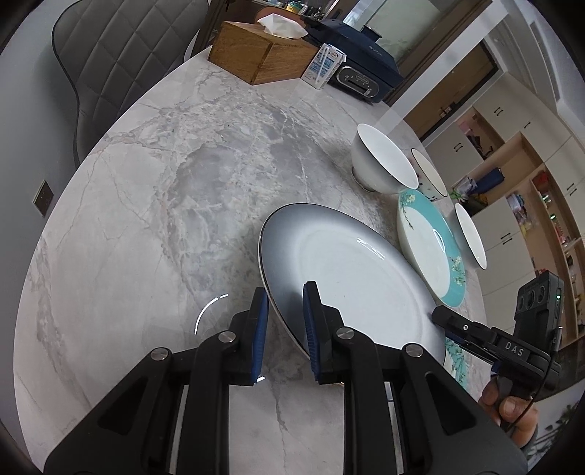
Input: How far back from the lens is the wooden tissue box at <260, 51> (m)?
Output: 0.271 m, roughly.
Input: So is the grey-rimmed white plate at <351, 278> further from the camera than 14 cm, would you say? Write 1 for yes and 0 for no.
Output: 1
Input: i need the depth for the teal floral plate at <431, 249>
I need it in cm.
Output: The teal floral plate at <431, 249> sits about 33.6 cm away.
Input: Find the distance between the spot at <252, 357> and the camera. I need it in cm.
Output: I'd say 7.1 cm.
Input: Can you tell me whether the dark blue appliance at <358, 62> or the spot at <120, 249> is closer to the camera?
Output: The spot at <120, 249> is in front.
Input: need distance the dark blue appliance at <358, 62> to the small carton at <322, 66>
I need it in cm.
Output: My estimate is 13.1 cm.
